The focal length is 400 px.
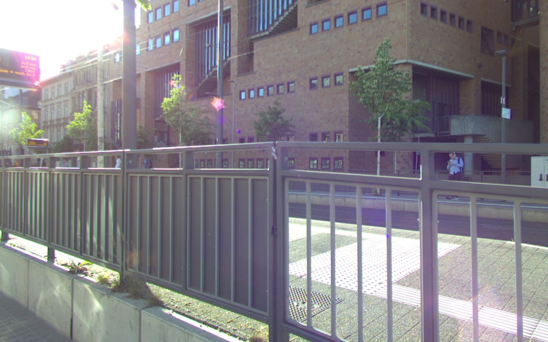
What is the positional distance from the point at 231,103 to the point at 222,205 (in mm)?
26060

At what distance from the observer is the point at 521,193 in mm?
12402

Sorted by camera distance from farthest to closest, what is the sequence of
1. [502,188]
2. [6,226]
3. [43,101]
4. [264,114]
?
[43,101]
[264,114]
[502,188]
[6,226]

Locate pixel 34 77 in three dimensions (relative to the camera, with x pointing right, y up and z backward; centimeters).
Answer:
(-544, 206, -913)

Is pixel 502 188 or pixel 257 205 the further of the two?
pixel 257 205

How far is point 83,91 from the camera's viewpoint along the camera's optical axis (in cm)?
5866

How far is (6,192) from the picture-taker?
468 centimetres

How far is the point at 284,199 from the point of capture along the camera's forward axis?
14776 millimetres

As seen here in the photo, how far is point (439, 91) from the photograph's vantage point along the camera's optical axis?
31.4 meters

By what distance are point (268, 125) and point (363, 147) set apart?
776 cm

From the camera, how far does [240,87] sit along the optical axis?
3814cm

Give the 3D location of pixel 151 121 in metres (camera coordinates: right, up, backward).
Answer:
(-15.42, 6.03, -50.46)

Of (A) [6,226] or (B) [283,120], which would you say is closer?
(A) [6,226]

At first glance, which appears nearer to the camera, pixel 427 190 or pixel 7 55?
pixel 7 55

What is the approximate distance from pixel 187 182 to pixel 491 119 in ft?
74.9

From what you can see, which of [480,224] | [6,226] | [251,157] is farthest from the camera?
[251,157]

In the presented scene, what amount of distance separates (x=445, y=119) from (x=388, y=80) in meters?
20.3

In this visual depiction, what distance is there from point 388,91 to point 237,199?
7.15 m

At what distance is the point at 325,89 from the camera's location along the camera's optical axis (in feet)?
104

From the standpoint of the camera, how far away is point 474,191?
43.6ft

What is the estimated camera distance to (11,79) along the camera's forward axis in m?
8.91

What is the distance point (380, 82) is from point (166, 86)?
3896 centimetres

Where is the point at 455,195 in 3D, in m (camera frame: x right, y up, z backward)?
(6.04, -0.78, -13.37)
